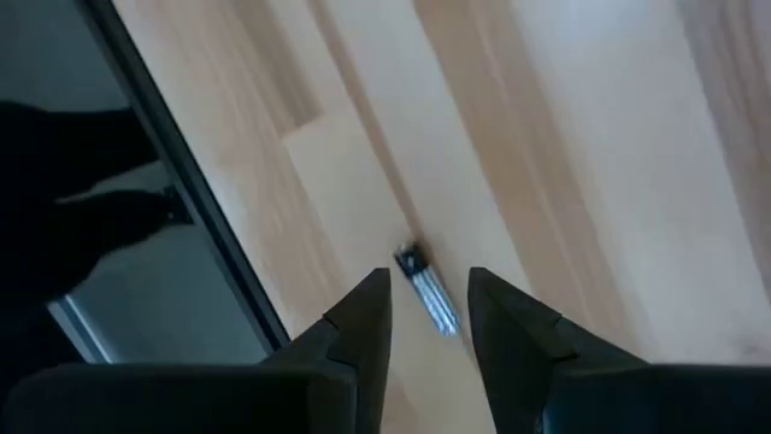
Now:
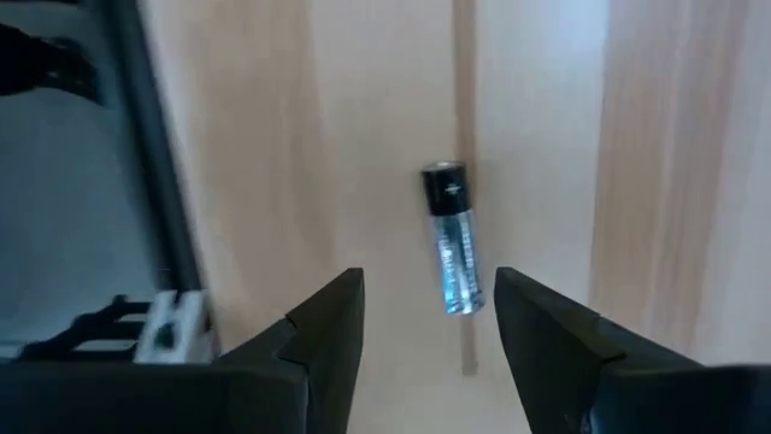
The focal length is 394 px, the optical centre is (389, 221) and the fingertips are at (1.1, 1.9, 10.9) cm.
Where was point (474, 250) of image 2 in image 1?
[444, 294]
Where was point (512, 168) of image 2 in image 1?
[449, 234]
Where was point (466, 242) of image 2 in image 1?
[437, 290]
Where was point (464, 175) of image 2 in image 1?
[420, 248]
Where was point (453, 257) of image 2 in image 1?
[432, 301]
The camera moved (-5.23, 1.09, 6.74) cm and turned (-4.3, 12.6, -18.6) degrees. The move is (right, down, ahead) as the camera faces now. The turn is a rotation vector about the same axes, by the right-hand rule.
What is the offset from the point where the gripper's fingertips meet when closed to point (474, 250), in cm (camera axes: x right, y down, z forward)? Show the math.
Same point in image 1: (444, 294)
Lens distortion: small
Corrected for the turn = (444, 294) rotated by (4.3, -12.6, 18.6) degrees = (337, 264)
Disparity in x = 337 - 474 = -137 px
Pixels from centre = 337 - 389 = -52 px
Depth = (focal length * move right - pixels from centre * move ahead) / disparity = (394 * (-5.23) - (-52) * 6.74) / (-137) = (-2060.62 - (-350.48)) / (-137) = -1710.14 / (-137) = 12.5 cm
Right of the camera = (x - centre x) * depth / focal length = (474 - 389) * 12.5 / 394 = 2.7 cm
Down from the camera = (y - centre y) * depth / focal length = (250 - 221) * 12.5 / 394 = 0.9 cm
Offset = (right, down, depth) - fingertips = (2.7, 0.9, 12.5) - (1.1, 1.9, 10.9) = (1.6, -1.0, 1.6) cm
Would closing now pinch that exact spot? no
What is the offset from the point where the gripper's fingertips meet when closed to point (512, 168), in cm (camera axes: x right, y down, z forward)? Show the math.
Same point in image 1: (449, 234)
Lens distortion: small
Corrected for the turn = (449, 234) rotated by (4.3, -12.6, 18.6) degrees = (361, 209)
Disparity in x = 361 - 512 = -151 px
Pixels from centre = 361 - 389 = -28 px
Depth = (focal length * move right - pixels from centre * move ahead) / disparity = (394 * (-5.23) - (-28) * 6.74) / (-151) = (-2060.62 - (-188.72)) / (-151) = -1871.9 / (-151) = 12.4 cm
Right of the camera = (x - centre x) * depth / focal length = (512 - 389) * 12.4 / 394 = 3.9 cm
Down from the camera = (y - centre y) * depth / focal length = (168 - 221) * 12.4 / 394 = -1.7 cm
Offset = (right, down, depth) - fingertips = (3.9, -1.7, 12.4) - (1.1, 1.9, 10.9) = (2.8, -3.6, 1.5) cm
Would closing now pinch that exact spot? no
